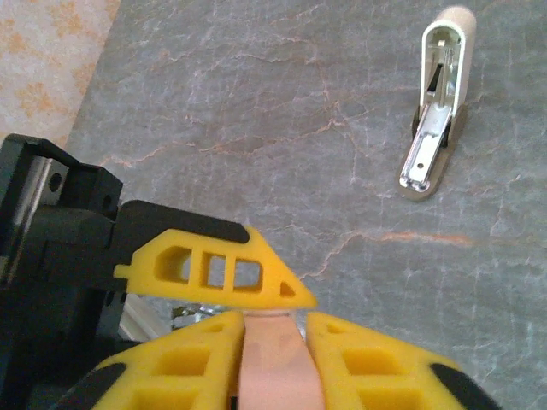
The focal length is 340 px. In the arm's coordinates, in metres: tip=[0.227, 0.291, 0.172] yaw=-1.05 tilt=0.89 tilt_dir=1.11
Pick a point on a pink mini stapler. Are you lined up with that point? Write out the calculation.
Pink mini stapler: at (273, 376)
Spot straight below the gripper: (278, 327)
Offset right in the picture: about 0.017 m
Offset up in the picture: about -0.004 m
Picture right, in the arm's axes = (cos(yaw), sin(yaw)) = (cos(-1.05), sin(-1.05)) = (0.498, -0.867)
Picture up, in the arm's axes = (-sin(yaw), cos(yaw)) = (0.867, 0.498)
Move = offset right * picture right + offset up * picture up = 0.017 * (0.498, -0.867) + (-0.004) * (0.867, 0.498) = (0.005, -0.017) m
New position = tip + move = (0.227, 0.291) + (0.005, -0.017) = (0.232, 0.274) m
Distance to move = sqrt(0.005^2 + (-0.017)^2) = 0.018 m
Lined up (within 0.02 m)? 0.018 < 0.02, so yes
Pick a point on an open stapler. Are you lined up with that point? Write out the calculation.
Open stapler: at (434, 127)
Spot straight below the gripper: (278, 327)
Offset right in the picture: about 0.030 m
Offset up in the picture: about 0.108 m
Picture right, in the arm's axes = (cos(yaw), sin(yaw)) = (cos(-1.05), sin(-1.05)) = (0.498, -0.867)
Picture up, in the arm's axes = (-sin(yaw), cos(yaw)) = (0.867, 0.498)
Move = offset right * picture right + offset up * picture up = 0.030 * (0.498, -0.867) + 0.108 * (0.867, 0.498) = (0.109, 0.028) m
New position = tip + move = (0.227, 0.291) + (0.109, 0.028) = (0.336, 0.319) m
Distance to move = sqrt(0.109^2 + 0.028^2) = 0.113 m
Lined up (within 0.02 m)? 0.113 >= 0.02, so no
